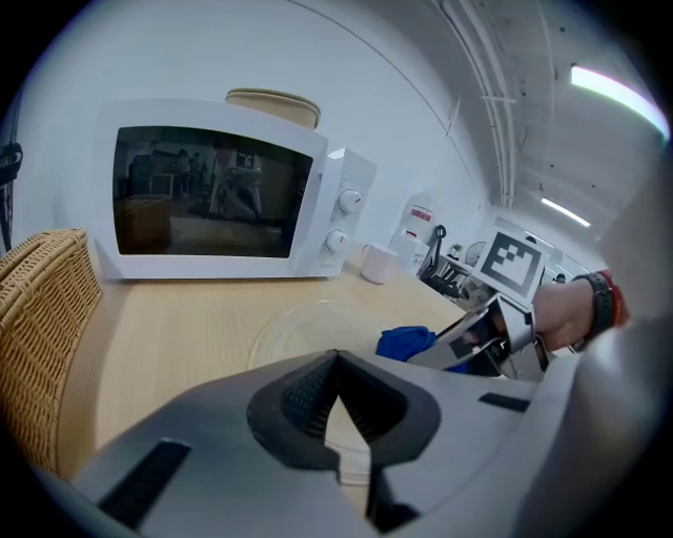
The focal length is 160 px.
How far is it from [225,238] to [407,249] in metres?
1.54

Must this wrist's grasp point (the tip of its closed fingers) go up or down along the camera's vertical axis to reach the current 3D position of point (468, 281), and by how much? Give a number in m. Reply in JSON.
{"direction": "up", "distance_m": 0.040}

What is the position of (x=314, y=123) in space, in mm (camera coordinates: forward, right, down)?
(222, -38, -263)

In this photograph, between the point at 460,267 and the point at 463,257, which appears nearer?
the point at 460,267

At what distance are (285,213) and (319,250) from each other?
0.09m

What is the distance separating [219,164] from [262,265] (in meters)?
0.16

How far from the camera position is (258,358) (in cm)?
15.1

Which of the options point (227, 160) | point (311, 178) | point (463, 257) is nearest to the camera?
point (227, 160)

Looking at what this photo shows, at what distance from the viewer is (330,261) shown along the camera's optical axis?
0.32 metres

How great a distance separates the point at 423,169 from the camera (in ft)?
4.41

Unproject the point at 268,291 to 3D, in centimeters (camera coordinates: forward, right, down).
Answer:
(26.0, -11.7, 3.6)

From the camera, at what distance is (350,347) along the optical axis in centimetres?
20.7

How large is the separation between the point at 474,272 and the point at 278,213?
10.20 inches

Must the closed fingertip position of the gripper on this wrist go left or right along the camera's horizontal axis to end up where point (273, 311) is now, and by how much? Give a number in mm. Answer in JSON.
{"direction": "left", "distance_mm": 101}

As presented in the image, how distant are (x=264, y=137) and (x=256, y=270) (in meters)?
0.20

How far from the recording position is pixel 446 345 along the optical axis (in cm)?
13.4

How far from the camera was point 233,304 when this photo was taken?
207mm

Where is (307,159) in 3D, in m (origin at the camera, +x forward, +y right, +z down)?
(0.199, -0.042, -0.161)

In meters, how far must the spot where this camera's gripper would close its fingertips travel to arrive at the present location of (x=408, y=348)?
0.10

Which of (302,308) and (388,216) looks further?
(388,216)

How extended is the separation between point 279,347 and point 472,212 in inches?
153.52

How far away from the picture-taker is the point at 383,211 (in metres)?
1.35

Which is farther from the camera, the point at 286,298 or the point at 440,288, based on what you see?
the point at 440,288

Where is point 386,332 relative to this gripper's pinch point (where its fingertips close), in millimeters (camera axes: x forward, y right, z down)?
(89, 58, 29)

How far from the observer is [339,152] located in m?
0.21

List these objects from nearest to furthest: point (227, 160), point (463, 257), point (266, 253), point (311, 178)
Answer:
1. point (227, 160)
2. point (311, 178)
3. point (266, 253)
4. point (463, 257)

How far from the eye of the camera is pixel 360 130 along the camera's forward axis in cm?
87.7
